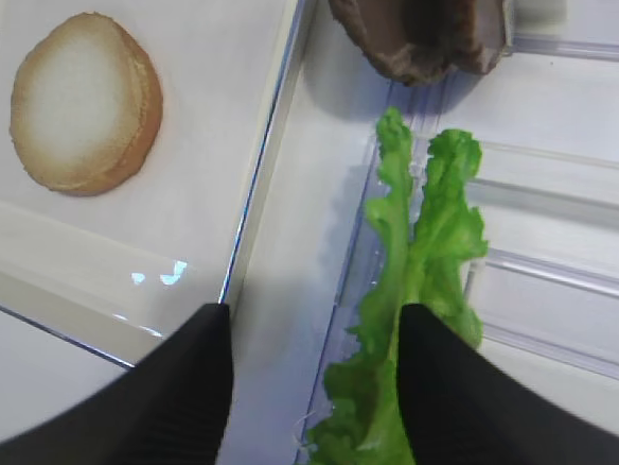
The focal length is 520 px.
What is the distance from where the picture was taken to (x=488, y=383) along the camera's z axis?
8.2cm

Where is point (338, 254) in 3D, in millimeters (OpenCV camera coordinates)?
(13, 10, 230)

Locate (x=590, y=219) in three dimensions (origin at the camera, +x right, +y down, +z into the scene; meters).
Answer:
(0.104, -0.005, 0.191)

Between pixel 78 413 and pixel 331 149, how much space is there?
179 mm

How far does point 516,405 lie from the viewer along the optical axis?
0.076 m

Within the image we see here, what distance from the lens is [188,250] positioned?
0.260 m

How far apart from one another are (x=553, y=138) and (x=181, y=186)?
6.79 inches

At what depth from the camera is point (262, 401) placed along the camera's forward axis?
0.781 feet

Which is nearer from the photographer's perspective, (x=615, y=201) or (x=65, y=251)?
(x=615, y=201)

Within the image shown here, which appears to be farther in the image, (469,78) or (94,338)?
(94,338)

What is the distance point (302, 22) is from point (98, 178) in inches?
5.08

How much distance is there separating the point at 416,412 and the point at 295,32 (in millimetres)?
190

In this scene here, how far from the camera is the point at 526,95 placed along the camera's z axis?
20.4cm

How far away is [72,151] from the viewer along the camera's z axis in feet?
0.900

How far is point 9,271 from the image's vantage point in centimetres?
31.1

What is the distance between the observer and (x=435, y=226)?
0.406 ft

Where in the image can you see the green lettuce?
(427, 220)

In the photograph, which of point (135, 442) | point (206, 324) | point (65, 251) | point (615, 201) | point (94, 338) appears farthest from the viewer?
point (65, 251)
